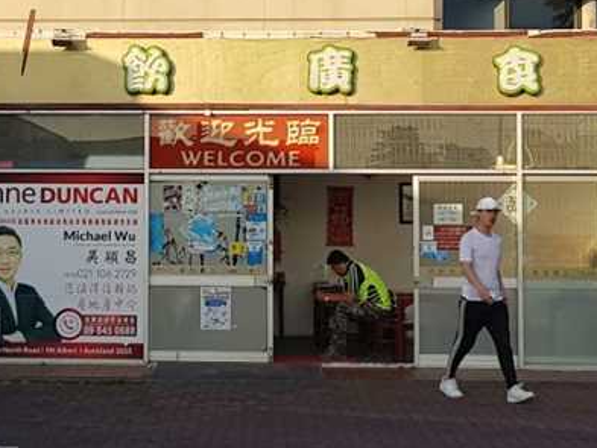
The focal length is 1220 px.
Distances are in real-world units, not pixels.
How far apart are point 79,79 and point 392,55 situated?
359 centimetres

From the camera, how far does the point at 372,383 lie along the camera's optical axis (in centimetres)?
1301

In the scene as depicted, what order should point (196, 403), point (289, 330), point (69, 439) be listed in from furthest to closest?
point (289, 330)
point (196, 403)
point (69, 439)

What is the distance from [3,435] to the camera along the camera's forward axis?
9.77 metres

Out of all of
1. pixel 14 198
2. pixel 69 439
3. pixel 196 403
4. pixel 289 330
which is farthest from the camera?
pixel 289 330

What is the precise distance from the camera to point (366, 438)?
32.5 ft

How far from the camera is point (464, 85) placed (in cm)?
1400

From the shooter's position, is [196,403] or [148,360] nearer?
[196,403]

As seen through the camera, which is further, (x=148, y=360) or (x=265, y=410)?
(x=148, y=360)

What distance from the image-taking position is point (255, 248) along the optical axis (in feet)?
45.9

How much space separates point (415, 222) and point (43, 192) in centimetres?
428

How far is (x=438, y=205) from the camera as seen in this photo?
46.2 feet

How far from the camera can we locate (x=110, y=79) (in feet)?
45.4

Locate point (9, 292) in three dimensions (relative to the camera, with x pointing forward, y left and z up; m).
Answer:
(13.84, 3.32, -0.79)

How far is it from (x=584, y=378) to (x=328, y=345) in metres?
3.16

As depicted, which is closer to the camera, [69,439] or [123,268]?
[69,439]

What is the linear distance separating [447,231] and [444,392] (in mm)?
2449

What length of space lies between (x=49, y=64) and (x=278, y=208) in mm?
4908

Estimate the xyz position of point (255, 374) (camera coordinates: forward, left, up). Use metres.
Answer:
(13.38, 0.47, -1.65)

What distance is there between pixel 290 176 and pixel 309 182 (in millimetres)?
312

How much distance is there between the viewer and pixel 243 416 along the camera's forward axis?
10918 mm

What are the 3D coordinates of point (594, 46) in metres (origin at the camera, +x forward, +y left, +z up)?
(14.05, -3.33, 2.01)

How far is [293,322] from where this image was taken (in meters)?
17.7
